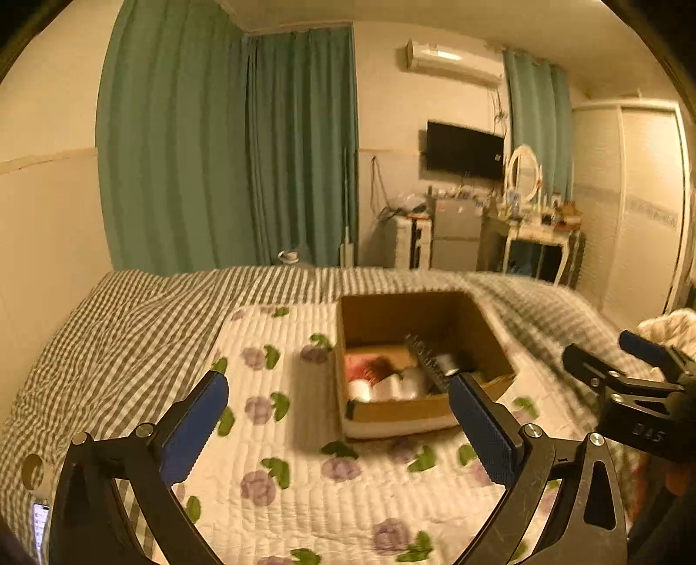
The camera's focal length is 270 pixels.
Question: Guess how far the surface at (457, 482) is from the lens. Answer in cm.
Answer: 24.3

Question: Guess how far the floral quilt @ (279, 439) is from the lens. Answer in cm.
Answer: 29.7

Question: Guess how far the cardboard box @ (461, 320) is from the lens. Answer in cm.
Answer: 41.7

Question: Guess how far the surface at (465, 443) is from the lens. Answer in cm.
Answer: 29.4

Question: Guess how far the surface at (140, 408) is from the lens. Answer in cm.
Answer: 24.9

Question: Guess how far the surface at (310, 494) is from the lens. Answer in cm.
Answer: 22.5

